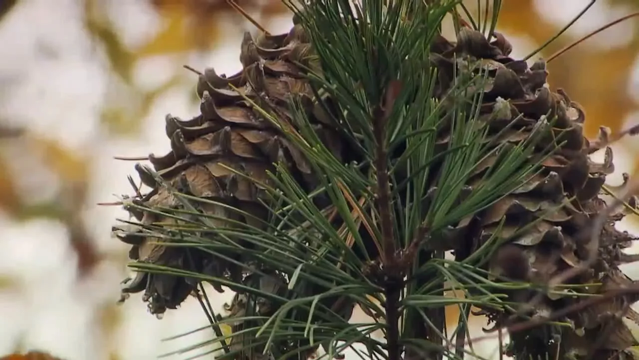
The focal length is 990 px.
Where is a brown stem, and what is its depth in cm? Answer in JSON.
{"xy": [384, 172], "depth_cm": 35.1}
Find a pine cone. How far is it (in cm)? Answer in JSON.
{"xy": [223, 161], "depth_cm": 39.9}
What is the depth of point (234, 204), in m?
0.397
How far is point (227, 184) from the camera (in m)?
0.391
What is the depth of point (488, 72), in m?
0.396
